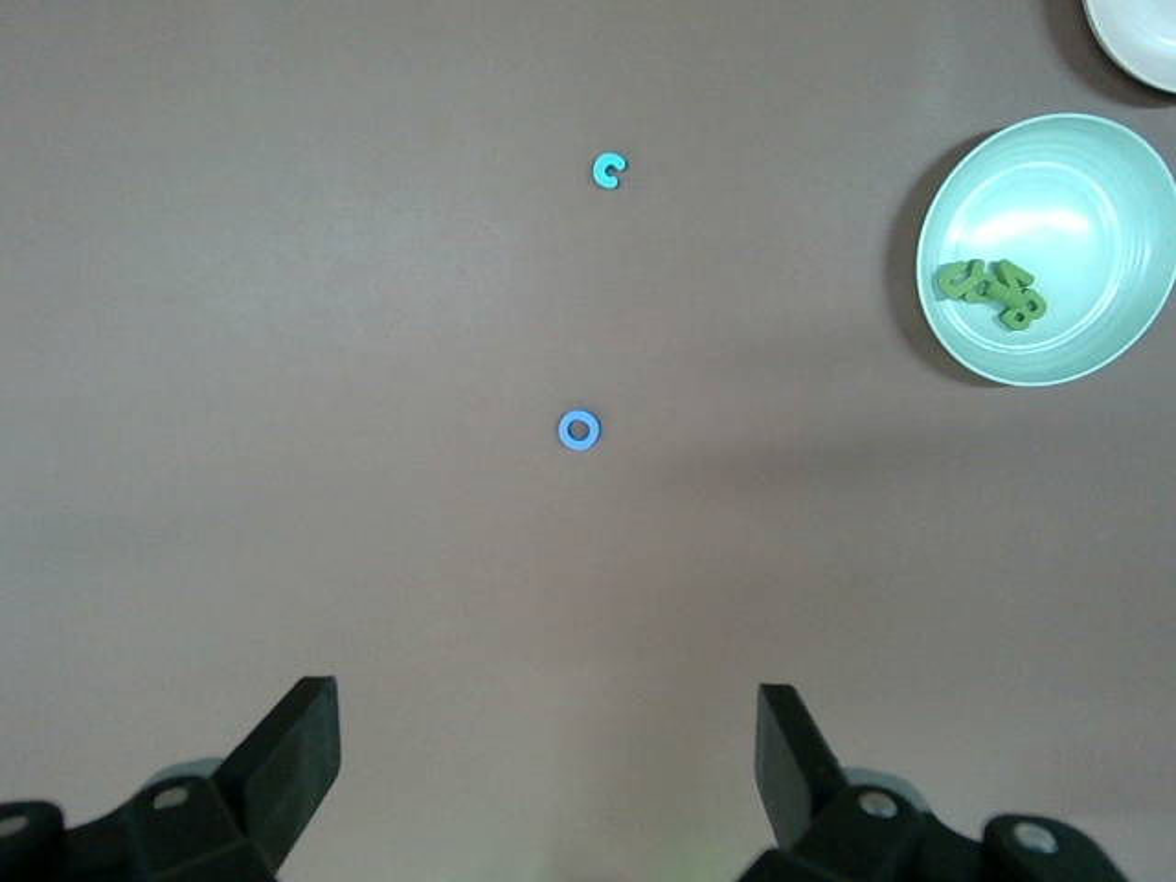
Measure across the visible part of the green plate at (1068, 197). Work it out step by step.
Actual size ≈ 19.7 cm
Opposite edges: (1046, 116), (1046, 384)
Apparent size = 384 - 116 = 268 px
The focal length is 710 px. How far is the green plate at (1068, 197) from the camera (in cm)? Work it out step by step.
Depth = focal length · actual size / apparent size = 710 · 19.7 / 268 = 52.2 cm
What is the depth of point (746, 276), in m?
0.56
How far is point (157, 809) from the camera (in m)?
0.10
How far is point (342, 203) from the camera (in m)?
0.55
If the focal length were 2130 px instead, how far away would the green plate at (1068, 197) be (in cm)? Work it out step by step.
Depth = focal length · actual size / apparent size = 2130 · 19.7 / 268 = 156.6 cm
